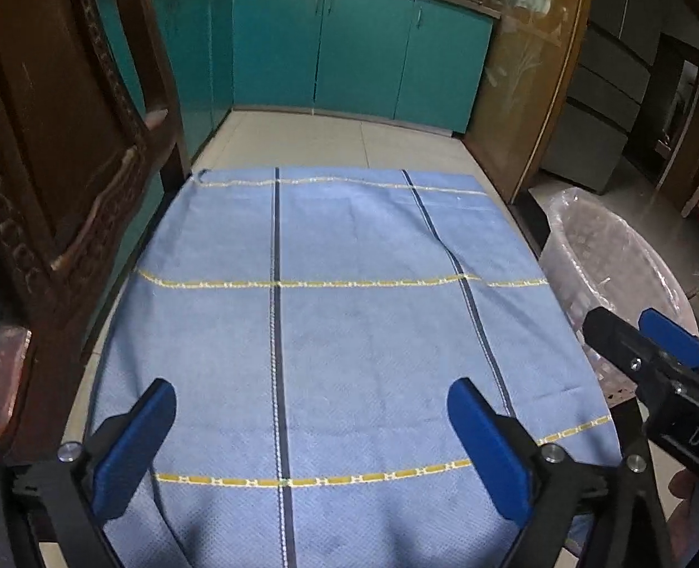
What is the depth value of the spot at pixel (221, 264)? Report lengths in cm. Approx. 28.3 cm
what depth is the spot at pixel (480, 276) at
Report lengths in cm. Approx. 31.7 cm
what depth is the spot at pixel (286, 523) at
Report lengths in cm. Approx. 15.8 cm
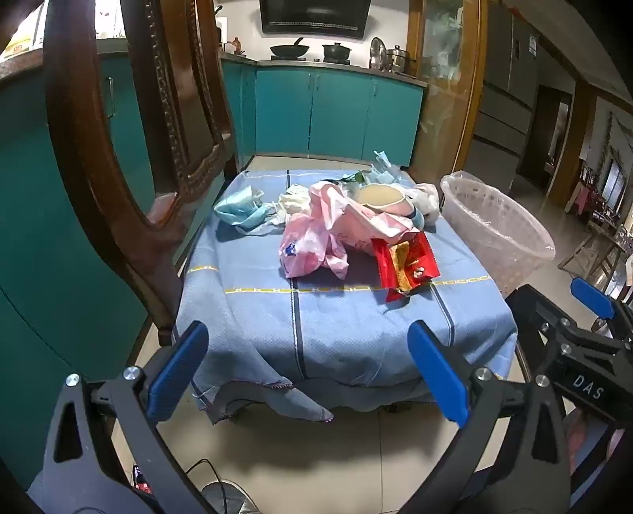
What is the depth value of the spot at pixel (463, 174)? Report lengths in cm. Approx. 45.2 cm
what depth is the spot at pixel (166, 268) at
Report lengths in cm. Approx. 18.9 cm
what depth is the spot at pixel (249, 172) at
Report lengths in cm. Approx. 50.8 cm
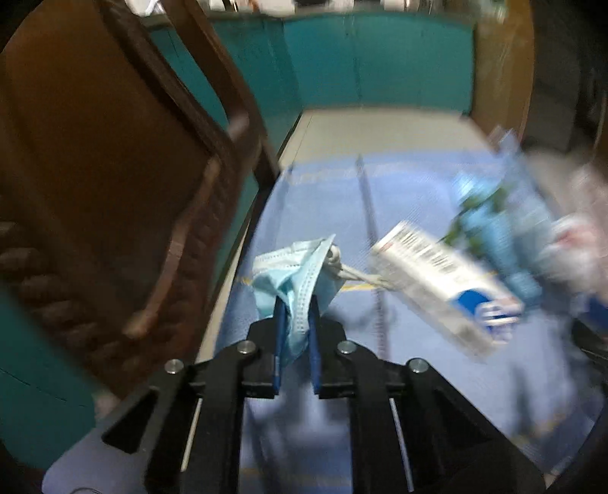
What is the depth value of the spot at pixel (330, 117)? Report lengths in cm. Approx. 140.6 cm
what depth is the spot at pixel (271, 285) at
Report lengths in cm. Approx. 11.3 cm
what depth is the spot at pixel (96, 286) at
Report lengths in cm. Approx. 7.2 cm
